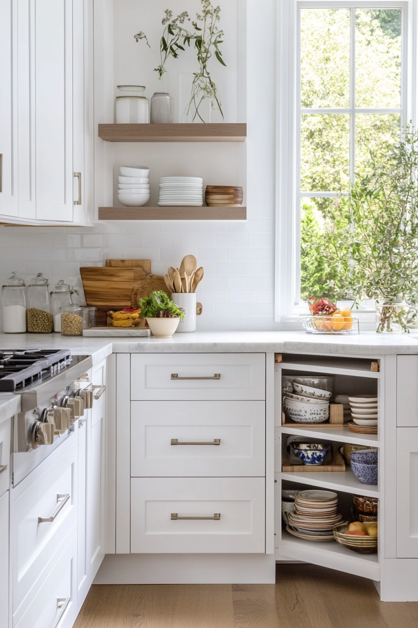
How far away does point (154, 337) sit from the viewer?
9.47 ft

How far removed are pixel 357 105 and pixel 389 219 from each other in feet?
2.19

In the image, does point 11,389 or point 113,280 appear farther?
point 113,280

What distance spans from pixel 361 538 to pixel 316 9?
2.56 meters

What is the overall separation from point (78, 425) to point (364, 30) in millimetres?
2506

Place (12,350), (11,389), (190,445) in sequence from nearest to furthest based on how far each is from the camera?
(11,389) < (12,350) < (190,445)

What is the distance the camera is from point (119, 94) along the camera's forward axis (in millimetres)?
3127

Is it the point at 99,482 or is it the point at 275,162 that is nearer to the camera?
the point at 99,482

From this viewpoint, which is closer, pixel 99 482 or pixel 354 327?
pixel 99 482

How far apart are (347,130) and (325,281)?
31.1 inches

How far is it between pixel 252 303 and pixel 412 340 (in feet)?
2.94

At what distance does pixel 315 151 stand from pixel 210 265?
2.65 ft

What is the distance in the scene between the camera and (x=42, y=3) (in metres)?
2.46

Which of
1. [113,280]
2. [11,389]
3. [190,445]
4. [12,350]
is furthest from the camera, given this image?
[113,280]

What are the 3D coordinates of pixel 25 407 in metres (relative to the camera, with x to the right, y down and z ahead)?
(-0.42, 0.21, 1.49)

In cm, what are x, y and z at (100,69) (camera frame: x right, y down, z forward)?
(-50, -112, 299)

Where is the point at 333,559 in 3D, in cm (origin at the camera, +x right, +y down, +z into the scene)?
(51, 100, 266)

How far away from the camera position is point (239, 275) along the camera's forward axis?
331 centimetres

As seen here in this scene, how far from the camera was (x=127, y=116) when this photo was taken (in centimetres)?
302

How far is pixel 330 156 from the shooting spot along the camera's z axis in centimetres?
335

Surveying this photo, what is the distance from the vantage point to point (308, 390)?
2797 mm

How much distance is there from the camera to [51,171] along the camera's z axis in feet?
8.46

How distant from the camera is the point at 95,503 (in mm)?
2458
